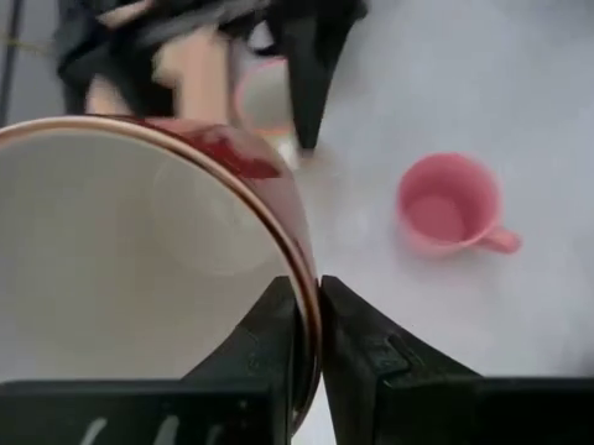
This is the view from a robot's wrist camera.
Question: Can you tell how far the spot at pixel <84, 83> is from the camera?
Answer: roughly 23.0 cm

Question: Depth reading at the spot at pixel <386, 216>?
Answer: roughly 46.7 cm

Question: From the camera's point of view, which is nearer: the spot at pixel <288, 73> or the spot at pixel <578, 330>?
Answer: the spot at pixel <288, 73>

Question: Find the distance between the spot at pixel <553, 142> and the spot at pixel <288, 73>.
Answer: roughly 39.7 cm

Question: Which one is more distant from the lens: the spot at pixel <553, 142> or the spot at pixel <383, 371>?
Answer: the spot at pixel <553, 142>

